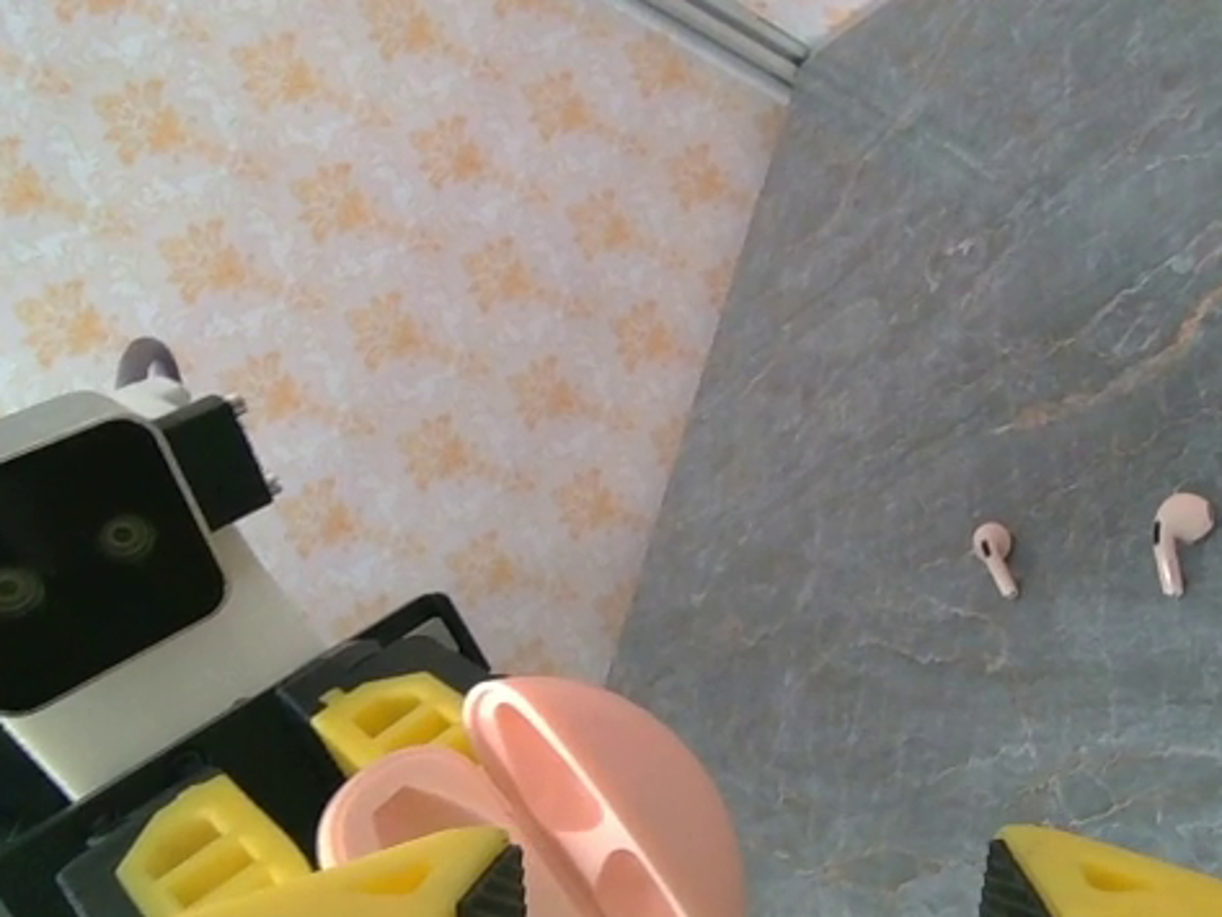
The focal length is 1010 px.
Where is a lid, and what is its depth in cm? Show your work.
Position in the image: (598, 771)
Endpoints: (573, 868), (706, 773)
Size in the image = sqrt((706 - 573)^2 + (868 - 773)^2) = 163 px
Actual size: about 2.3 cm
Distance from the camera = focal length * actual size / size in the image = 1010 * 2.3 / 163 = 14.3 cm
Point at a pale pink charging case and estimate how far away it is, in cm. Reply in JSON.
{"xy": [616, 817], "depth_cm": 13.6}
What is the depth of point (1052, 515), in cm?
38.5
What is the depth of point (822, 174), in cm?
68.2
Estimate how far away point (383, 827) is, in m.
0.134
